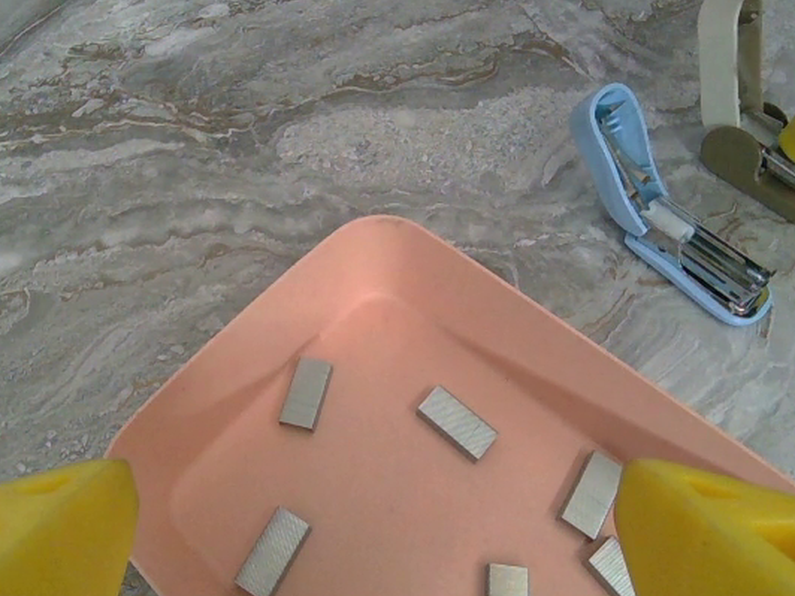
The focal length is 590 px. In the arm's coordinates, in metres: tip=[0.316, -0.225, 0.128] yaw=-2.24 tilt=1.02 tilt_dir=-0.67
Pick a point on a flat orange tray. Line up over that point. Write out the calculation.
Flat orange tray: at (480, 269)
Where the gripper would land: (380, 572)
Gap right in the image ≈ 0.034 m
Gap up in the image ≈ 0.084 m
Image right, in the arm's axes = (cos(yaw), sin(yaw)) = (cos(-2.24), sin(-2.24)) = (-0.620, -0.784)
Image up, in the arm's axes = (-sin(yaw), cos(yaw)) = (0.784, -0.620)
Move = gap right × image right + gap up × image up = 0.034 × (-0.620, -0.784) + 0.084 × (0.784, -0.620) = (0.045, -0.079) m
Target = tip + move = (0.316, -0.225) + (0.045, -0.079) = (0.361, -0.304) m
Distance to move = √(0.045² + (-0.079)²) = 0.091 m
Lined up before the move (within 0.02 m)? 0.091 ≥ 0.02, so no
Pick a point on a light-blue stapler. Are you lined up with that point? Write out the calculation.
Light-blue stapler: at (670, 212)
Where the gripper would land: (380, 572)
Gap right in the image ≈ 0.121 m
Gap up in the image ≈ 0.130 m
Image right, in the arm's axes = (cos(yaw), sin(yaw)) = (cos(-2.24), sin(-2.24)) = (-0.620, -0.784)
Image up, in the arm's axes = (-sin(yaw), cos(yaw)) = (0.784, -0.620)
Move = gap right × image right + gap up × image up = 0.121 × (-0.620, -0.784) + 0.130 × (0.784, -0.620) = (0.027, -0.175) m
Target = tip + move = (0.316, -0.225) + (0.027, -0.175) = (0.343, -0.400) m
Distance to move = √(0.027² + (-0.175)²) = 0.177 m
Lined up (within 0.02 m)? 0.177 ≥ 0.02, so no
